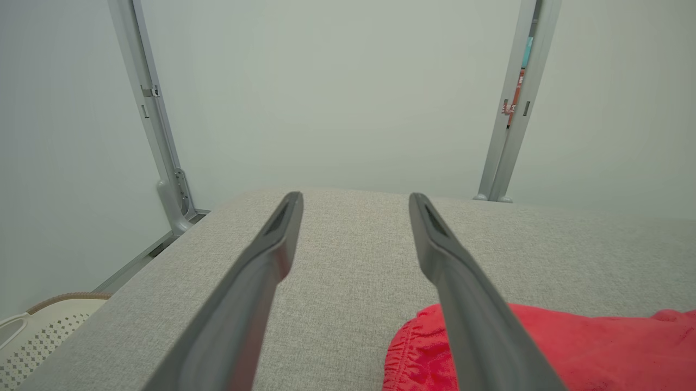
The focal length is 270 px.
<question>When you look at this photo, can you tell me which of the two, the garment @ 571,353 or pixel 69,370, is positioned farther away from the camera that took it?</question>
<answer>Pixel 69,370</answer>
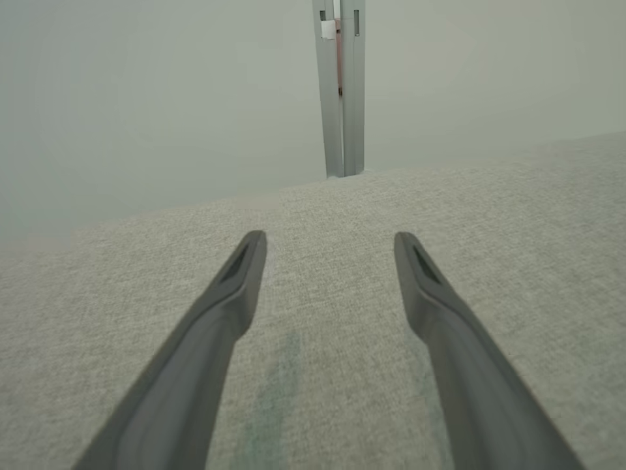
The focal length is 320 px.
<question>When you look at this photo, can you tell me which of the two, pixel 266,427 or the grey post @ 349,84, is positioned farther away from the camera that took it?</question>
<answer>The grey post @ 349,84</answer>
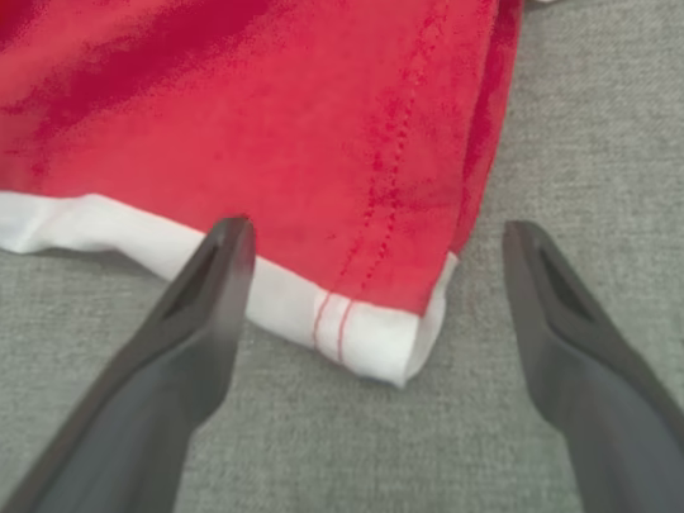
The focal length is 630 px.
<question>When you look at this photo, can you tell me which of the two, the white-trimmed hem @ 51,221 or pixel 421,454, is positioned farther away from the camera that took it?</question>
<answer>The white-trimmed hem @ 51,221</answer>
